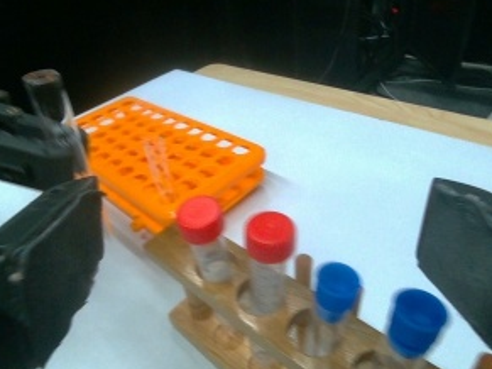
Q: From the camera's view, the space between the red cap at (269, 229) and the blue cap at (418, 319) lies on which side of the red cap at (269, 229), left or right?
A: Right.
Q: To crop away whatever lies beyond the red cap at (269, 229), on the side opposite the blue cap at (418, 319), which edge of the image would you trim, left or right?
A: Left.
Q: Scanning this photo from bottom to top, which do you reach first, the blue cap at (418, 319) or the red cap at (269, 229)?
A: The blue cap.
